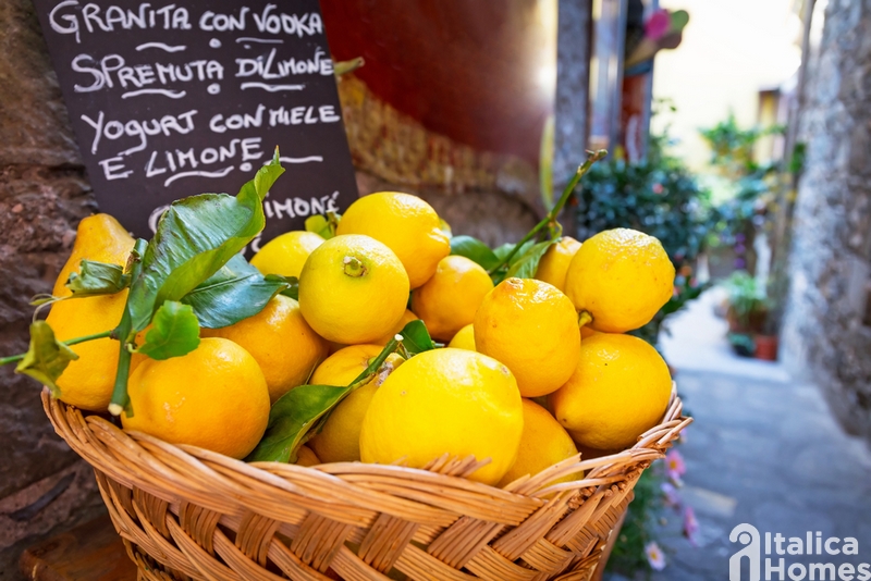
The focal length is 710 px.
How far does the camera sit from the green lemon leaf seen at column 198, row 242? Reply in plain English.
Seen from the camera, the green lemon leaf seen at column 198, row 242 lies at a depth of 37.3 cm.
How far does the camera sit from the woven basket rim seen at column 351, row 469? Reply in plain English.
Seen from the camera, the woven basket rim seen at column 351, row 469 lies at a depth of 31.0 cm.
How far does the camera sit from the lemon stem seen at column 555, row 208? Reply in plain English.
Seen from the camera, the lemon stem seen at column 555, row 208 lies at a depth of 49.3 cm.
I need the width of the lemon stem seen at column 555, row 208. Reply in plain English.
The width across the lemon stem seen at column 555, row 208 works out to 0.6 cm.
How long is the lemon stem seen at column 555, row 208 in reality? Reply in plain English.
At its longest, the lemon stem seen at column 555, row 208 measures roughly 11.0 cm.
